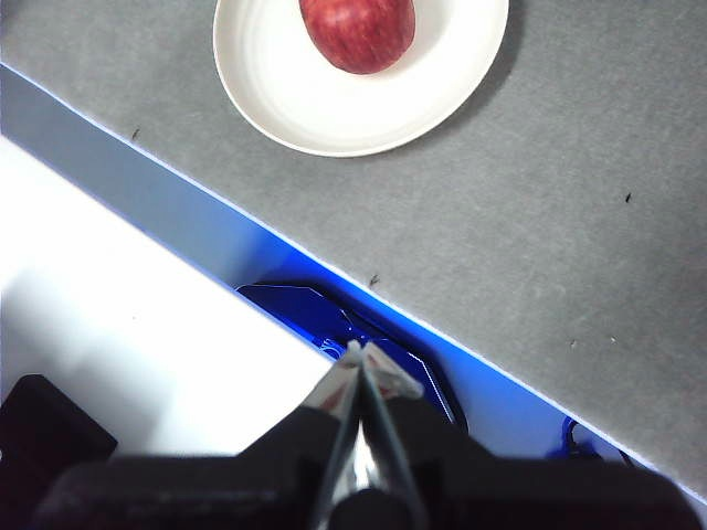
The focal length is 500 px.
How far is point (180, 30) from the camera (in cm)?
39.2
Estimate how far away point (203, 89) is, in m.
0.381
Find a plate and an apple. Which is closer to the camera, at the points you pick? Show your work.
Plate: pixel (317, 109), depth ≈ 35.7 cm
Apple: pixel (361, 35), depth ≈ 30.0 cm
Depths: 30.0 < 35.7
Closer to the camera: apple
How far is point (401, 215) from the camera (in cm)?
33.6
